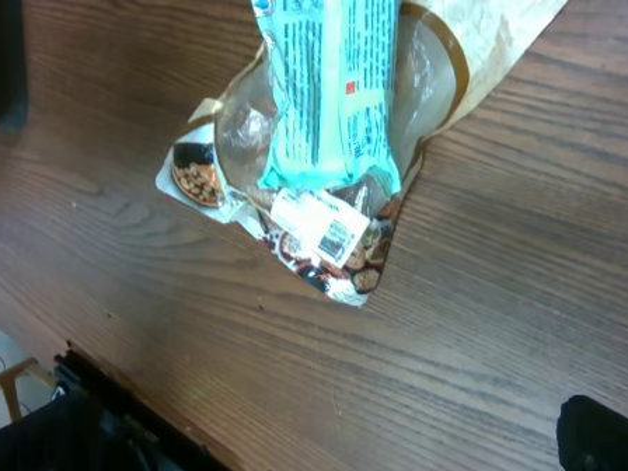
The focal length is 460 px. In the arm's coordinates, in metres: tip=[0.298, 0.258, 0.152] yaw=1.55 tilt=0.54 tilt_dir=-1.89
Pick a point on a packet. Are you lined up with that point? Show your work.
Packet: at (332, 84)
Where the gripper would land: (501, 245)
Error right in the image ≈ -0.065 m
Error up in the image ≈ 0.074 m
Image right, in the arm's axes = (cos(yaw), sin(yaw)) = (cos(1.55), sin(1.55)) = (0.021, 1.000)
Image up, in the arm's axes = (-sin(yaw), cos(yaw)) = (-1.000, 0.021)
Move = error right * image right + error up * image up = -0.065 * (0.021, 1.000) + 0.074 * (-1.000, 0.021) = (-0.075, -0.063) m
New position = tip + move = (0.298, 0.258) + (-0.075, -0.063) = (0.223, 0.195) m
Length of the move = sqrt((-0.075)^2 + (-0.063)^2) = 0.098 m
Lined up (within 0.02 m)? 0.098 >= 0.02, so no
